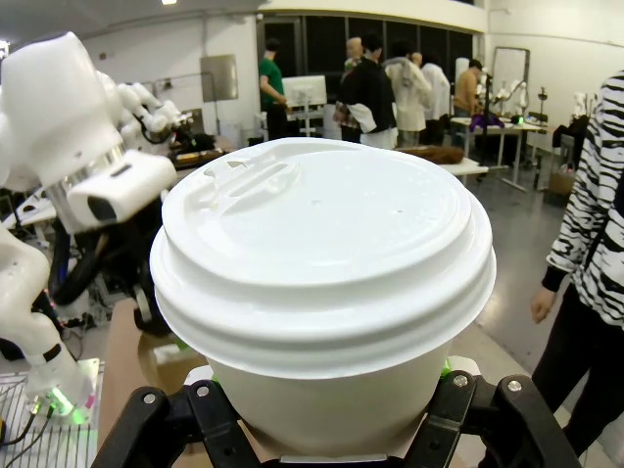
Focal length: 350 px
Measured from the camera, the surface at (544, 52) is 481.4 cm away.
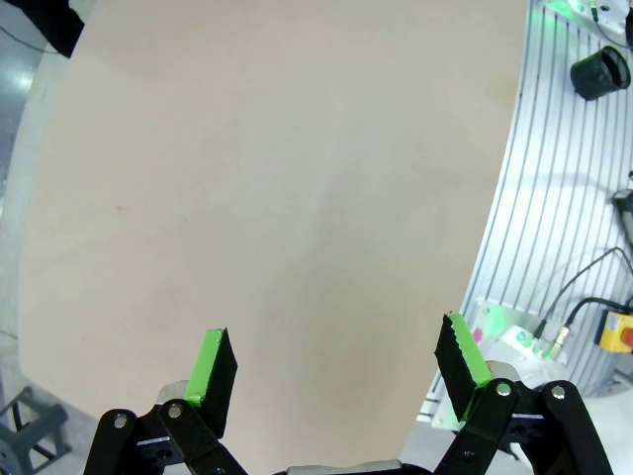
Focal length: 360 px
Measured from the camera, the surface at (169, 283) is 41.0 cm away.
